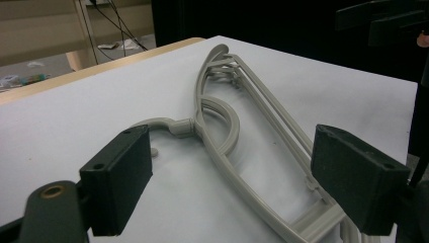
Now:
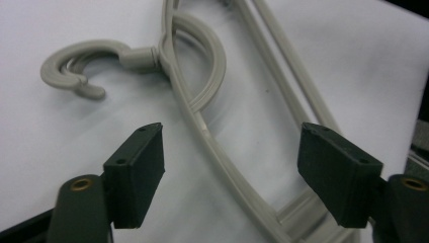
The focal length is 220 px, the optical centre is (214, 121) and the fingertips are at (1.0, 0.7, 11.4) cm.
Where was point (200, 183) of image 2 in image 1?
[228, 209]
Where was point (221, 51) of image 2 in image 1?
[235, 116]
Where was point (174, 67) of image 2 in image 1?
[205, 128]
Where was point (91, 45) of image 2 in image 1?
[149, 121]
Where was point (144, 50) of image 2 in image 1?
[184, 120]
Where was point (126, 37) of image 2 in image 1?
[171, 116]
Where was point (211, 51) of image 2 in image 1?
[229, 117]
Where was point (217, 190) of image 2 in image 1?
[242, 213]
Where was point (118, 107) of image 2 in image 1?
[167, 161]
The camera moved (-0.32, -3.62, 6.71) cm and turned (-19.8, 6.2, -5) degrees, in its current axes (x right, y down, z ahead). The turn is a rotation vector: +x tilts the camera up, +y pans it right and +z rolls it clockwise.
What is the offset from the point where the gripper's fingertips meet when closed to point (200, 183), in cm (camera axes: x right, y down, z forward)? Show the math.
In image 1: (228, 209)
Lens distortion: small
Corrected for the turn = (228, 209) rotated by (19.8, -6.2, 5) degrees = (200, 129)
Parallax in y = 129 - 183 = -54 px
Pixels from centre = 129 - 121 = 8 px
Depth = (focal length × move down - pixels from centre × move ahead) / parallax = (220 × (-3.62) - 8 × 6.71) / (-54) = (-796.4 - 53.68) / (-54) = -850.08 / (-54) = 15.7 cm
Right of the camera = (x - centre x) × depth / focal length = (200 - 214) × 15.7 / 220 = -1.0 cm
Down from the camera = (y - centre y) × depth / focal length = (183 - 121) × 15.7 / 220 = 4.4 cm
Offset = (right, down, depth) - fingertips = (-1.0, 4.4, 15.7) - (1.0, 0.7, 11.4) = (-2.0, 3.7, 4.3) cm
Between the fingers? no
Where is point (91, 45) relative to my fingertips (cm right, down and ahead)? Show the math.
In image 1: (149, 121)
Lens distortion: small
Corrected for the turn = (149, 121) rotated by (19.8, -6.2, 5) degrees = (120, 32)
Parallax in x = 120 - 91 = 29 px
Pixels from centre = 120 - 214 = -94 px
Depth = (focal length × move right - pixels from centre × move ahead) / parallax = (220 × (-0.32) - (-94) × 6.71) / 29 = (-70.4 - (-630.74)) / 29 = 560.34 / 29 = 19.3 cm
Right of the camera ≈ -10.9 cm
Down from the camera ≈ -6.8 cm
Offset = (right, down, depth) - fingertips = (-10.9, -6.8, 19.3) - (1.0, 0.7, 11.4) = (-11.9, -7.5, 7.9) cm
Between the fingers? no
